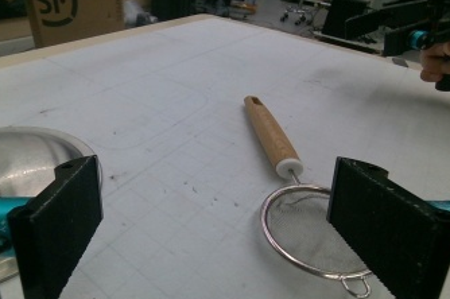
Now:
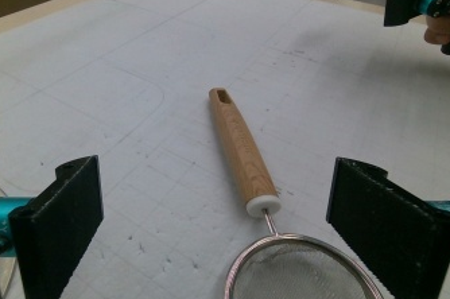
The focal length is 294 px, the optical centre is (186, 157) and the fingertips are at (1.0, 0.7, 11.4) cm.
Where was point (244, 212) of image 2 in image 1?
[273, 174]
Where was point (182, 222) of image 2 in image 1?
[225, 178]
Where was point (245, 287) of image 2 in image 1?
[277, 219]
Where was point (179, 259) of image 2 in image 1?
[223, 199]
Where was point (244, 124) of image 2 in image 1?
[273, 118]
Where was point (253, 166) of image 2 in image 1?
[282, 141]
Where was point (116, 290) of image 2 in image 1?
[177, 212]
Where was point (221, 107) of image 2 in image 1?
[255, 106]
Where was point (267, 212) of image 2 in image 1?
[293, 172]
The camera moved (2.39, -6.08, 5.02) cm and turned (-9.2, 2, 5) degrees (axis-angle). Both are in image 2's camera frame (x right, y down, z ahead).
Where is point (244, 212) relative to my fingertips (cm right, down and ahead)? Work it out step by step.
In image 1: (273, 174)
Lens distortion: small
Corrected for the turn = (273, 174) rotated by (9.2, -2, -5) degrees = (261, 120)
Disparity in y = 120 − 212 = -92 px
Pixels from centre = 120 − 157 = -37 px
Depth = (focal length × move down − pixels from centre × move ahead) ÷ disparity = (294 × (-6.08) − (-37) × 5.02) ÷ (-92) = (-1787.52 − (-185.74)) ÷ (-92) = -1601.78 ÷ (-92) = 17.4 cm
Right of the camera = (x − centre x) × depth ÷ focal length = (244 − 186) × 17.4 ÷ 294 = 3.4 cm
Down from the camera = (y − centre y) × depth ÷ focal length = (212 − 157) × 17.4 ÷ 294 = 3.3 cm
From the fingertips = (right, down, depth) − fingertips = (3.4, 3.3, 17.4) − (1.0, 0.7, 11.4) = (2.4, 2.6, 6.0) cm
Between the fingers? no
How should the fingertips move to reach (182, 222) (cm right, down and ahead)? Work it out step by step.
In image 1: (225, 178)
Lens distortion: small
Corrected for the turn = (225, 178) rotated by (9.2, -2, -5) degrees = (214, 128)
Disparity in y = 128 − 222 = -94 px
Pixels from centre = 128 − 157 = -29 px
Depth = (focal length × move down − pixels from centre × move ahead) ÷ disparity = (294 × (-6.08) − (-29) × 5.02) ÷ (-94) = (-1787.52 − (-145.58)) ÷ (-94) = -1641.94 ÷ (-94) = 17.5 cm
Right of the camera = (x − centre x) × depth ÷ focal length = (182 − 186) × 17.5 ÷ 294 = -0.2 cm
Down from the camera = (y − centre y) × depth ÷ focal length = (222 − 157) × 17.5 ÷ 294 = 3.9 cm
From the fingertips = (right, down, depth) − fingertips = (-0.2, 3.9, 17.5) − (1.0, 0.7, 11.4) = (-1.2, 3.2, 6.1) cm
Between the fingers? no
